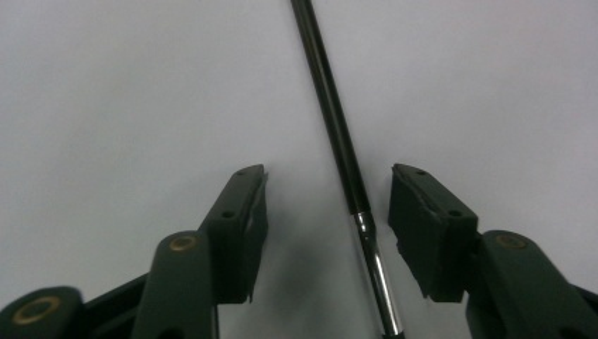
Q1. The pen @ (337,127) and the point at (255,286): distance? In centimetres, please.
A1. 6.3 cm.

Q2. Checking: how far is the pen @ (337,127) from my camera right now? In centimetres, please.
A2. 11.1 cm.

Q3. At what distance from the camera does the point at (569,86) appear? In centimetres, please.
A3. 11.8 cm.

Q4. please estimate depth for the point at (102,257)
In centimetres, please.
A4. 10.6 cm.

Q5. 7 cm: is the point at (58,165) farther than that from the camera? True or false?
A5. True.

